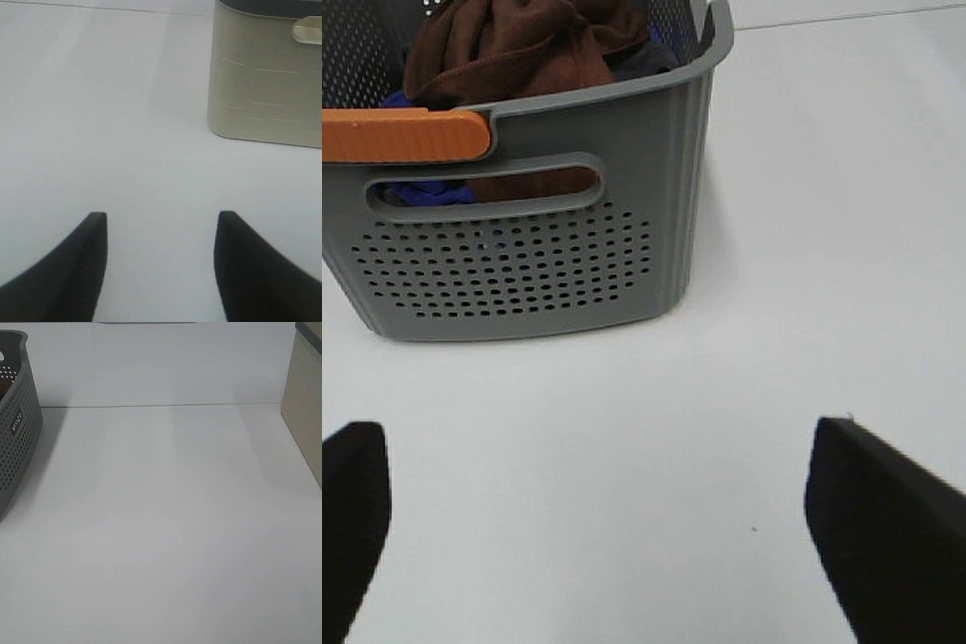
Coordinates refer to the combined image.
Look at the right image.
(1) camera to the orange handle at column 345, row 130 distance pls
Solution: 30.3 cm
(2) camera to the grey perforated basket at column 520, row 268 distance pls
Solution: 39.1 cm
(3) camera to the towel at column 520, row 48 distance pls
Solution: 41.7 cm
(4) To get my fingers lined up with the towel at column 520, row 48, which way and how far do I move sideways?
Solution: 4.3 cm left
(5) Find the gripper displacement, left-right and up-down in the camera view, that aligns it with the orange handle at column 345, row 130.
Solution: 11.1 cm left, 3.4 cm up
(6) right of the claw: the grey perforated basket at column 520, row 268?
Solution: No
